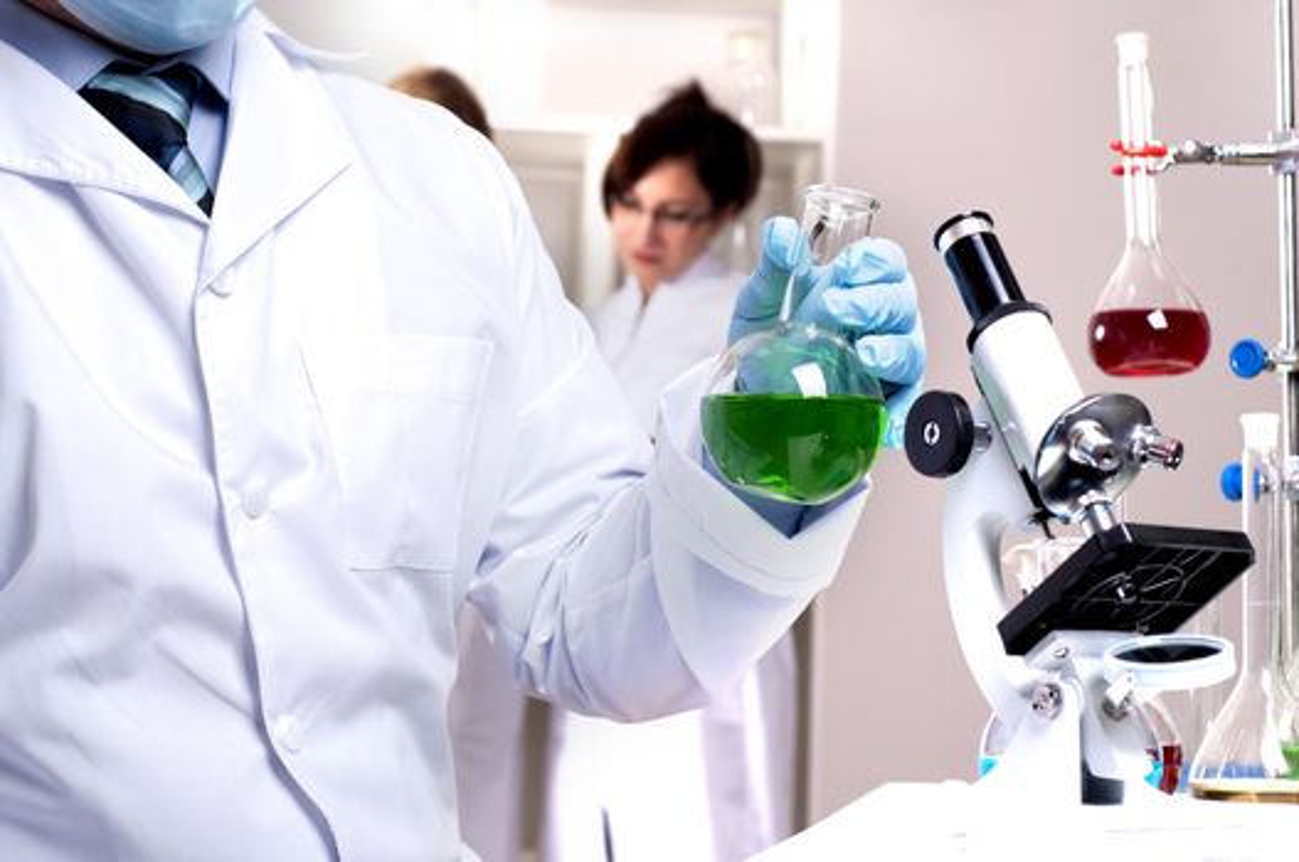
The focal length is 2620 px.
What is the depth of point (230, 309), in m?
1.463
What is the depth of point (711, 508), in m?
1.416
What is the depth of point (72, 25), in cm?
151.1
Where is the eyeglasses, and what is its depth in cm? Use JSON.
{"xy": [661, 213], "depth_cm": 312.7}
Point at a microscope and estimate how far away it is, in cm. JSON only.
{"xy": [1107, 572], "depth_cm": 117.7}
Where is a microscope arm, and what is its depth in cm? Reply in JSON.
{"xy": [982, 570], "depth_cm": 128.3}
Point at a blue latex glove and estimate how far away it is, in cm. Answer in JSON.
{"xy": [844, 306], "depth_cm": 131.4}
